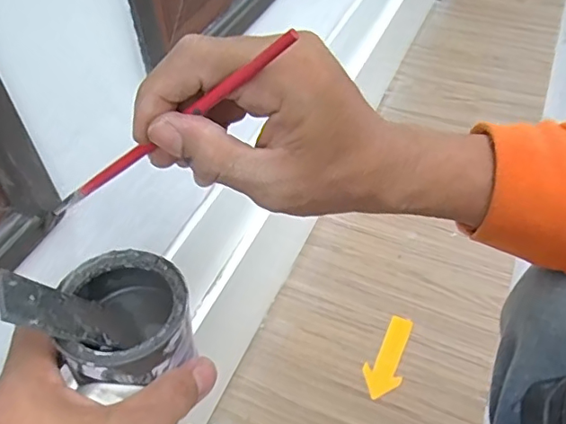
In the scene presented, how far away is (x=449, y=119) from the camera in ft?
3.208

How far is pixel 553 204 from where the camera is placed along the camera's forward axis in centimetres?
26.5

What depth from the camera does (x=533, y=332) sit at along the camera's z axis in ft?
0.990

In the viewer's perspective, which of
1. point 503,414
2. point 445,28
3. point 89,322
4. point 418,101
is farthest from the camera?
point 445,28

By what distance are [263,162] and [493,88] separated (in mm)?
968

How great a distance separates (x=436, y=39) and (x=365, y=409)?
0.871 metres

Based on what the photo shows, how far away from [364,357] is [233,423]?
18.5 cm

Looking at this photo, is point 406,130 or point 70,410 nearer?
point 70,410

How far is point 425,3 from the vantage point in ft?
4.106

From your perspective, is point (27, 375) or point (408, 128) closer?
point (27, 375)

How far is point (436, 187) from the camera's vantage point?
266 millimetres

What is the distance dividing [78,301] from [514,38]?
3.902 feet

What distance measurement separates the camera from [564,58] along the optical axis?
1.110 m

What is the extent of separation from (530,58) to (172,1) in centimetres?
98.6

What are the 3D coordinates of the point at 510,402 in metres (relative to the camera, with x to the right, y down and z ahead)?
(0.132, 0.111, 0.309)

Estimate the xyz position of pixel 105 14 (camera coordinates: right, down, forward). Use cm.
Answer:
(-10.5, -11.7, 31.4)

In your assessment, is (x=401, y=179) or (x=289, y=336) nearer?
(x=401, y=179)

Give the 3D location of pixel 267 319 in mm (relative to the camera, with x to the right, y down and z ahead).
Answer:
(-22, 149, 737)

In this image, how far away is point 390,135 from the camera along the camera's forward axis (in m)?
0.260

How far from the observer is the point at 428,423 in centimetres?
63.1

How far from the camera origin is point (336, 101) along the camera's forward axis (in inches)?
8.91

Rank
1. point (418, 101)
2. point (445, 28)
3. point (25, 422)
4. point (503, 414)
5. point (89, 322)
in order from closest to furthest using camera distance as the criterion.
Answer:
point (25, 422) < point (89, 322) < point (503, 414) < point (418, 101) < point (445, 28)

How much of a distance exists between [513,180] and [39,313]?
0.233m
